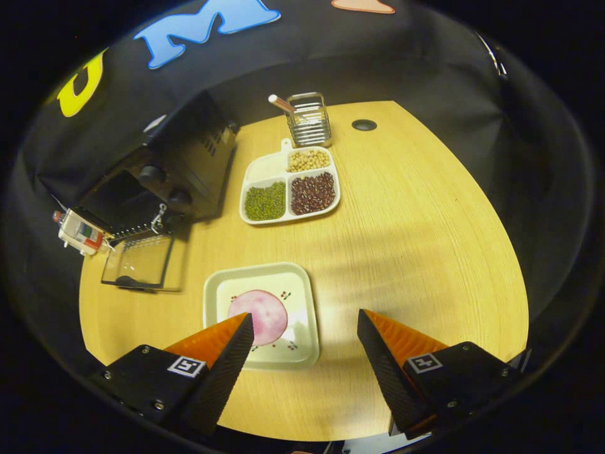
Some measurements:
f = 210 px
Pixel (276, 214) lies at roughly 11.1 inches from the camera.
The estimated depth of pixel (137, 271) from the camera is 11.4 inches.
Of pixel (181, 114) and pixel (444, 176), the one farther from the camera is pixel (444, 176).
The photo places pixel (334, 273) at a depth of 9.2 inches.
